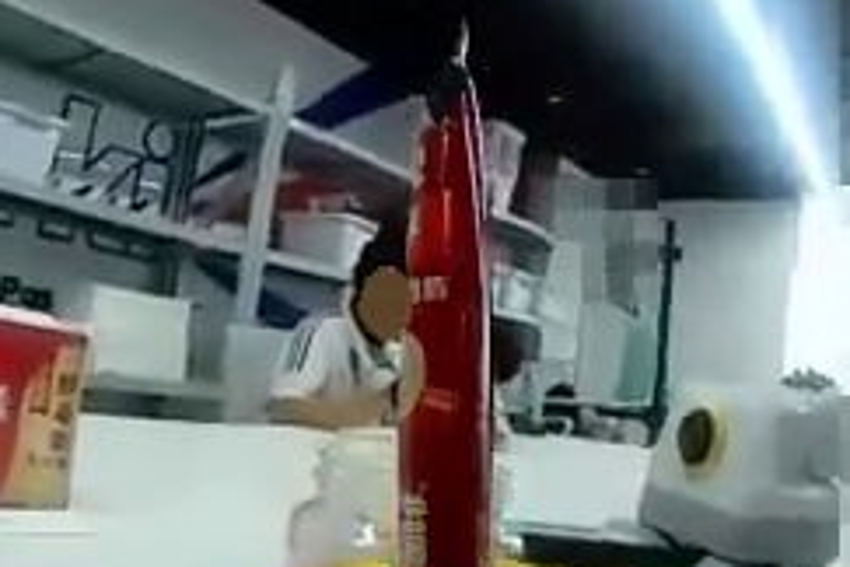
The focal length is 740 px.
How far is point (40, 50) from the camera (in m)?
2.34
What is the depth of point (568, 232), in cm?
500.4
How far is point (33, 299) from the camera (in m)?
2.56
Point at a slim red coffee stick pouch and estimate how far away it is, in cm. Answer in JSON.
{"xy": [445, 428], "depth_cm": 9.7}
